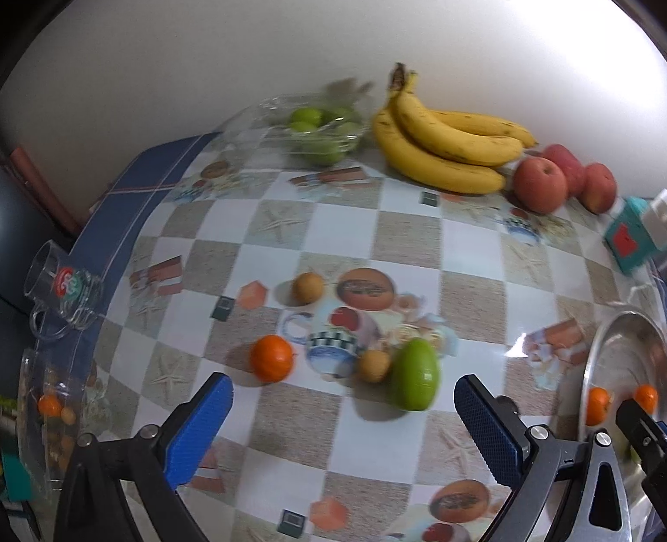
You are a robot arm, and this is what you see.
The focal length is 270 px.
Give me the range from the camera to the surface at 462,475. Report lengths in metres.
Approximately 0.142 metres.
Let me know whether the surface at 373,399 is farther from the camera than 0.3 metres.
no
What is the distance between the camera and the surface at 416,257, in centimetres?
Maybe 24.0 centimetres.
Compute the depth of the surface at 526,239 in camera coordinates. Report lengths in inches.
Around 9.4 inches.
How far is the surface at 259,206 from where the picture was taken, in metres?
Estimated at 0.294 metres.
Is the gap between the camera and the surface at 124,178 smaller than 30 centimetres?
no
